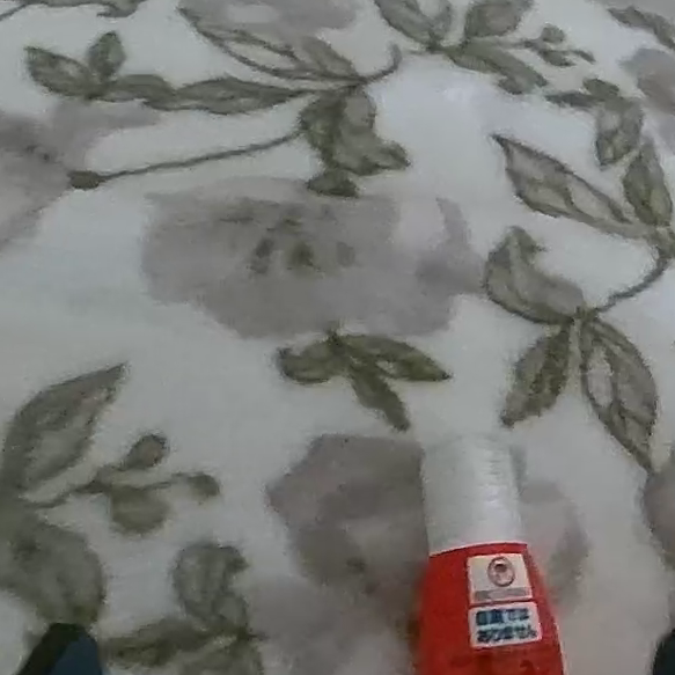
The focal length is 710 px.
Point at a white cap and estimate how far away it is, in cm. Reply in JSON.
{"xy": [472, 497], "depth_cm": 13.5}
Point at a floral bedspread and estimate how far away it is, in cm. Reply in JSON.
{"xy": [29, 198], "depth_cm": 15.3}
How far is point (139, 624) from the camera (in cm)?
12.9
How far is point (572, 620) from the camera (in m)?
0.14
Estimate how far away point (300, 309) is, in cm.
15.4
